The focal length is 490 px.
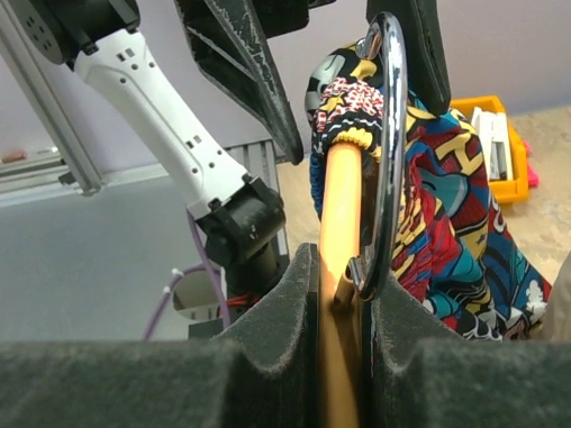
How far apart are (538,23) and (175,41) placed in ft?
1.866

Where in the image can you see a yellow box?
(490,133)

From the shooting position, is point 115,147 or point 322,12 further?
point 115,147

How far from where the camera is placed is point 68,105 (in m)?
0.757

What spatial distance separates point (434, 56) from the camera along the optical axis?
0.196m

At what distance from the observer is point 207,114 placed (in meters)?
0.810

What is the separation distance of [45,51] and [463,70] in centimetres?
60.5

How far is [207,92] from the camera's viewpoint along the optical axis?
78.5cm

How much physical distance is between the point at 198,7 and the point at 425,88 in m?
0.101

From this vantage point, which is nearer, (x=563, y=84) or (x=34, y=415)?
(x=34, y=415)

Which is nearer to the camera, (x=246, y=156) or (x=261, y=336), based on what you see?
(x=261, y=336)

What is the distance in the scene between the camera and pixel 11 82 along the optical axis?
0.892 meters

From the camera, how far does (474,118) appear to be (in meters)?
0.664

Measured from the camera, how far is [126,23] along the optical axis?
19.13 inches

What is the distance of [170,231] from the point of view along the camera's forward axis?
71.9 centimetres

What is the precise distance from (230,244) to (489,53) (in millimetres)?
550

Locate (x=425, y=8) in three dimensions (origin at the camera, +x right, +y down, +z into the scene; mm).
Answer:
(57, -85, 193)

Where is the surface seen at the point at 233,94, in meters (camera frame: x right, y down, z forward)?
(-0.023, -0.053, 0.221)
